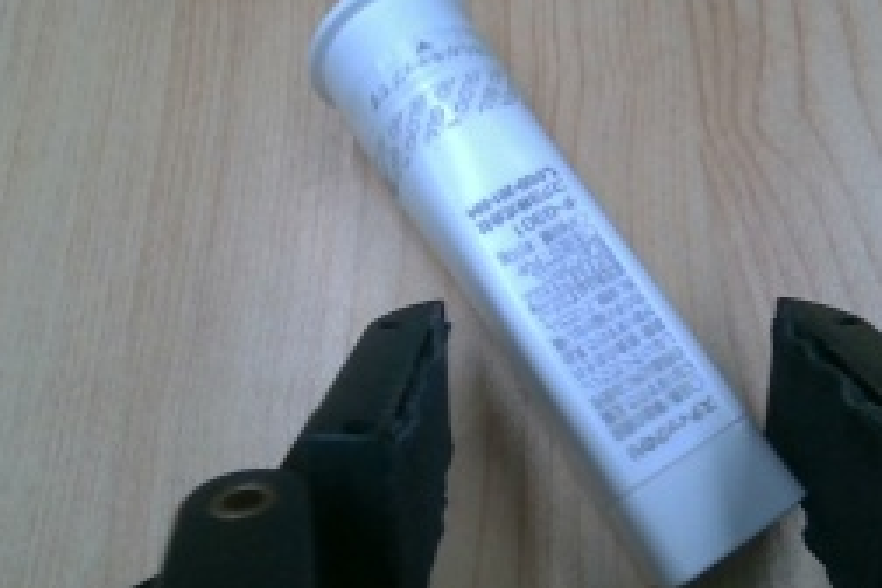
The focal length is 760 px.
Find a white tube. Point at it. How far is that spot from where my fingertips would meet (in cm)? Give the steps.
Where the fingertips would meet: at (604, 348), depth ≈ 11.2 cm
White tube: at (540, 267), depth ≈ 9.5 cm
Forward = object depth - fingertip depth = 9.5 - 11.2 = -1.7 cm
Right of the fingertips ≈ -0.9 cm
Down from the fingertips ≈ -1.1 cm
Straight-line distance = sqrt(forward^2 + right^2 + down^2) = sqrt((-1.7)^2 + (-0.9)^2 + (-1.1)^2) = 2.2 cm
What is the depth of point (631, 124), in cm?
12.8
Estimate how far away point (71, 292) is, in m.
0.12
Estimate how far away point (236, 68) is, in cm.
13.2
